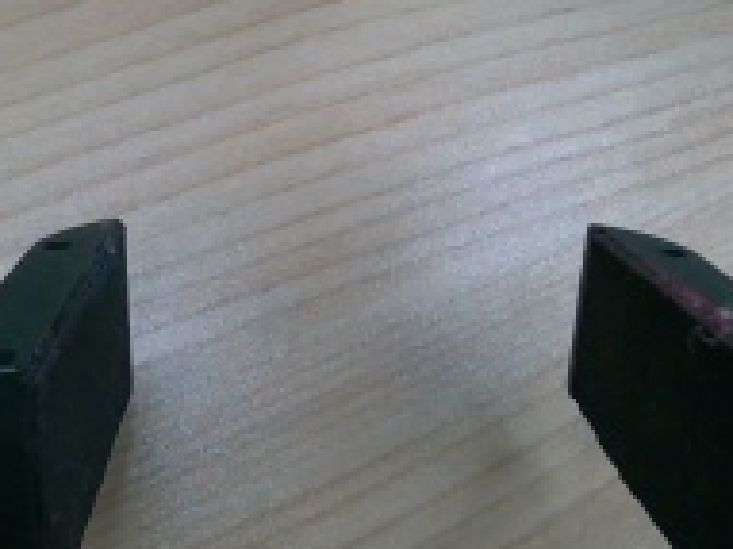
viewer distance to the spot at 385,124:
14 cm
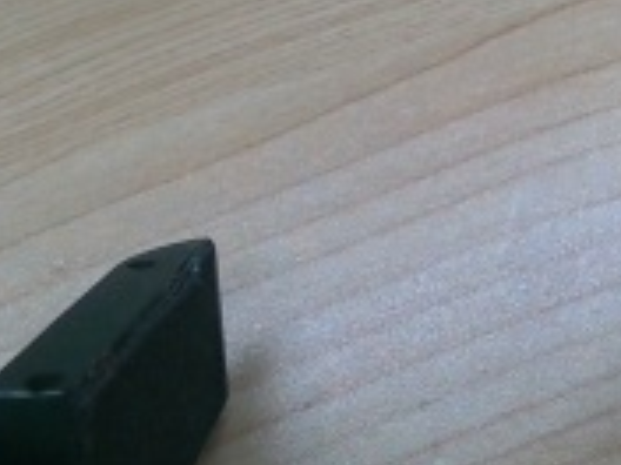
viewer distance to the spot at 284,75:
13 cm
